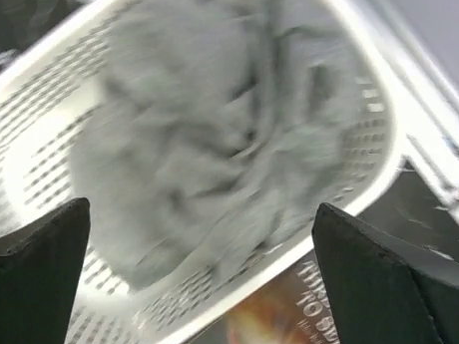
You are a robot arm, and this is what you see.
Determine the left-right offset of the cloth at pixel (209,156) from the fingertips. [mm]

6 millimeters right

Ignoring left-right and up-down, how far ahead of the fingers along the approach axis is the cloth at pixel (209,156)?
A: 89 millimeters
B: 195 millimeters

A

